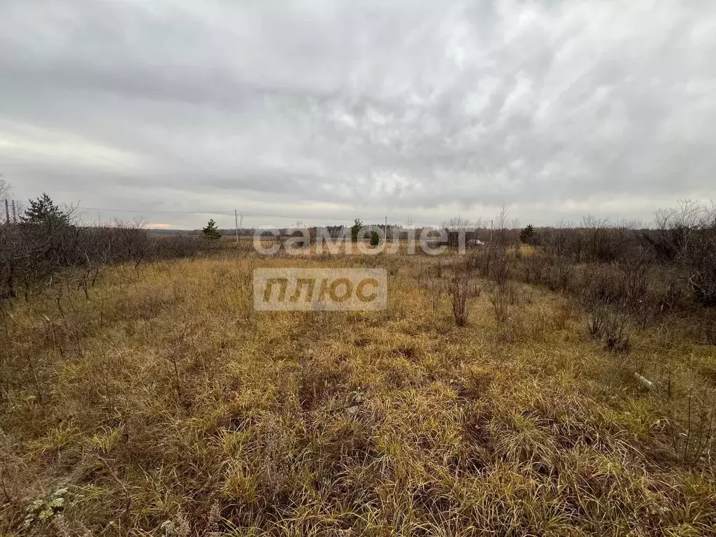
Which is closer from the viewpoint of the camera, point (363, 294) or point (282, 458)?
point (282, 458)

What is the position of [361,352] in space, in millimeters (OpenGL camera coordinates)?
(57, -1245, -4070)

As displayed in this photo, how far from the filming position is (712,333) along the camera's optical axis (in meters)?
4.48

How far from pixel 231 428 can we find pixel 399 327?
319 cm

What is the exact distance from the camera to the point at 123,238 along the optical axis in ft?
41.9

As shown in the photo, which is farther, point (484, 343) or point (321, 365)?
point (484, 343)

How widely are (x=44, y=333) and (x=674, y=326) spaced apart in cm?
1053

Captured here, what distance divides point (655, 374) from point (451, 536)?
359cm

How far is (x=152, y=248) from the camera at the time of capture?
47.6ft

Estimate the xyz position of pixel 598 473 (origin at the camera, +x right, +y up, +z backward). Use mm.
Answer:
(1741, -1483, -1997)

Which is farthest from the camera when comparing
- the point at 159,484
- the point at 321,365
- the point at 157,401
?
the point at 321,365

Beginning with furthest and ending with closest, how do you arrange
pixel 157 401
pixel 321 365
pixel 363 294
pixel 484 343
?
1. pixel 363 294
2. pixel 484 343
3. pixel 321 365
4. pixel 157 401

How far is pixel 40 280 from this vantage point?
7.27m

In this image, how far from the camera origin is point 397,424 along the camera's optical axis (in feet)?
8.45

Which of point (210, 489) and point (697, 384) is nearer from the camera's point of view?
point (210, 489)

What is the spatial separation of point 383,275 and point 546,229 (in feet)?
65.2

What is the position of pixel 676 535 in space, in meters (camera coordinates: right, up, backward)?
(1.85, -1.56, -1.60)

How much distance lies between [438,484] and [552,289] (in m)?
7.83

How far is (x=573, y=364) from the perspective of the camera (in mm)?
3582

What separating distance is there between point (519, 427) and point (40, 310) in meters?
8.38

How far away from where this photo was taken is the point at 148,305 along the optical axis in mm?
5680

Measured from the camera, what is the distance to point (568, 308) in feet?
19.5

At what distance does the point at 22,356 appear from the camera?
372cm
